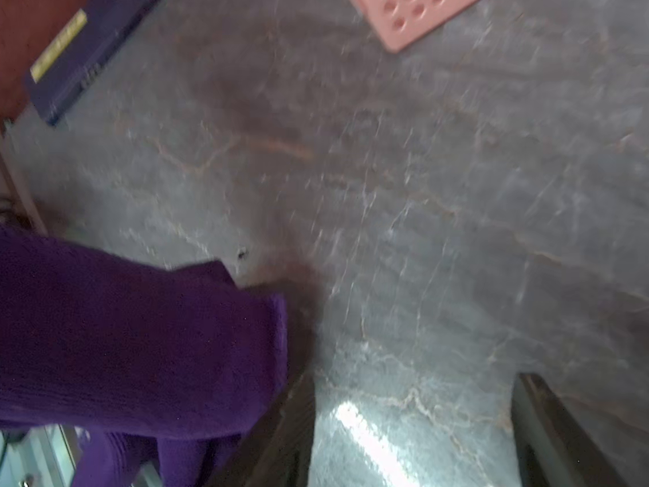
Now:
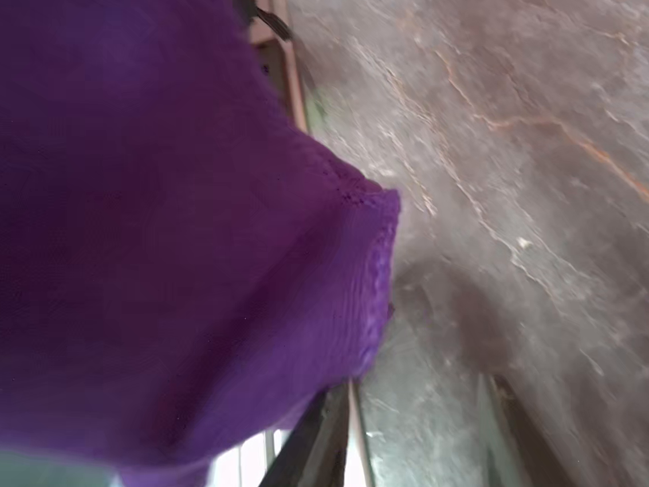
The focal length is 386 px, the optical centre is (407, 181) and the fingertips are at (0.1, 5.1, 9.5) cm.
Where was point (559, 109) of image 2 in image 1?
[241, 125]
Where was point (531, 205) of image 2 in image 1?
[239, 219]
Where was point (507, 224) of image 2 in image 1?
[226, 247]
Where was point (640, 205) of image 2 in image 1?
[306, 166]
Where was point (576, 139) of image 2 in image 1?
[257, 142]
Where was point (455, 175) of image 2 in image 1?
[183, 233]
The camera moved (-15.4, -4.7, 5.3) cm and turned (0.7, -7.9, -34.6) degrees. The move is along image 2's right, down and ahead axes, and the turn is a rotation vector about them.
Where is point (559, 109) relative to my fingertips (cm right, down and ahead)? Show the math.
Same point in image 1: (241, 125)
Lens distortion: small
Without the rotation = (241, 125) rotated by (-0.7, 7.9, 34.6) degrees = (354, 66)
Parallax in x = 354 - 559 = -205 px
Pixels from centre = 354 - 407 = -53 px
Depth = (focal length × move right - pixels from centre × move ahead) / parallax = (386 × (-15.4) - (-53) × 5.3) / (-205) = (-5944.4 - (-280.9)) / (-205) = -5663.5 / (-205) = 27.6 cm
Right of the camera ≈ 10.8 cm
Down from the camera ≈ -4.8 cm
From the fingertips = (right, down, depth) - fingertips = (10.8, -4.8, 27.6) - (0.1, 5.1, 9.5) = (10.7, -9.9, 18.1) cm
Would closing now pinch that exact spot? no
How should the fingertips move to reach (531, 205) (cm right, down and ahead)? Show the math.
Same point in image 1: (239, 219)
Lens distortion: small
Without the rotation = (239, 219) rotated by (-0.7, 7.9, 34.6) degrees = (303, 139)
Parallax in x = 303 - 531 = -228 px
Pixels from centre = 303 - 407 = -104 px
Depth = (focal length × move right - pixels from centre × move ahead) / parallax = (386 × (-15.4) - (-104) × 5.3) / (-228) = (-5944.4 - (-551.2)) / (-228) = -5393.2 / (-228) = 23.7 cm
Right of the camera = (x - centre x) × depth / focal length = (531 - 407) × 23.7 / 386 = 7.6 cm
Down from the camera = (y - centre y) × depth / focal length = (205 - 181) × 23.7 / 386 = 1.5 cm
From the fingertips = (right, down, depth) - fingertips = (7.6, 1.5, 23.7) - (0.1, 5.1, 9.5) = (7.5, -3.6, 14.2) cm
Would closing now pinch that exact spot? no
